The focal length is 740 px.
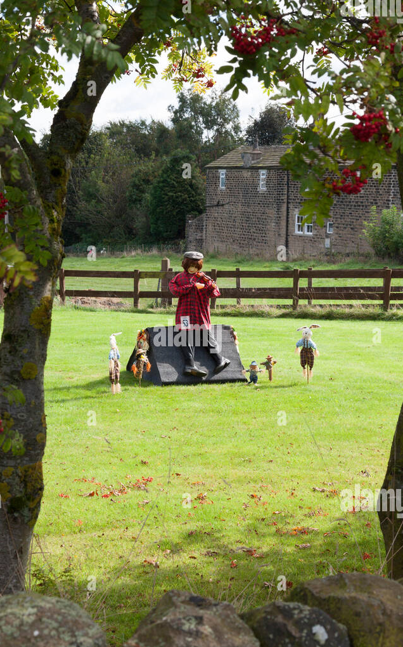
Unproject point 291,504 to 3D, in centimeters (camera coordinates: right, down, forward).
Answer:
(86, 171, 697)

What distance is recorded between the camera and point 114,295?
23.5 m

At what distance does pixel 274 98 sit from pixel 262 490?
4.58 meters

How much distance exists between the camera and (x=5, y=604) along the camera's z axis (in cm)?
239

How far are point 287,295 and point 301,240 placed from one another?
60.0 ft

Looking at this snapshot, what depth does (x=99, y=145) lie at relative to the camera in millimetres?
58339

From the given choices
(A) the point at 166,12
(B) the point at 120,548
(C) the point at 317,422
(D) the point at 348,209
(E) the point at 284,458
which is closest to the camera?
(A) the point at 166,12

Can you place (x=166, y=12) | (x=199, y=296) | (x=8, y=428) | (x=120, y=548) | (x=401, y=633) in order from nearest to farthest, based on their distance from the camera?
1. (x=401, y=633)
2. (x=166, y=12)
3. (x=8, y=428)
4. (x=120, y=548)
5. (x=199, y=296)

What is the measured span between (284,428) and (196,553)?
4.11 meters

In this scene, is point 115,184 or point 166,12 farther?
point 115,184

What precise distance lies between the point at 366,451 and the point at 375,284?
23214 mm

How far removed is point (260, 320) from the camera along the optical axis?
20964mm

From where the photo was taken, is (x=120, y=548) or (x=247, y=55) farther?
(x=120, y=548)

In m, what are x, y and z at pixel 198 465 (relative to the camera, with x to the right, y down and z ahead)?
(-0.03, 1.58, 8.20)

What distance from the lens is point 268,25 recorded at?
315 centimetres

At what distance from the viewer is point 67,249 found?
185 feet

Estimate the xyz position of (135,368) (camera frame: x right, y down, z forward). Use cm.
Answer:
(-113, 77, 1262)

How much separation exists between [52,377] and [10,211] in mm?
9571

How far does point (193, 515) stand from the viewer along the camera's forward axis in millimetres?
6669

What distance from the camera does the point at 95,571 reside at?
5390 millimetres

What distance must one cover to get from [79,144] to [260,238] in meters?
39.7

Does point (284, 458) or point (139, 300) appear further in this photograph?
point (139, 300)

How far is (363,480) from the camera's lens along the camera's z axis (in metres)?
7.56
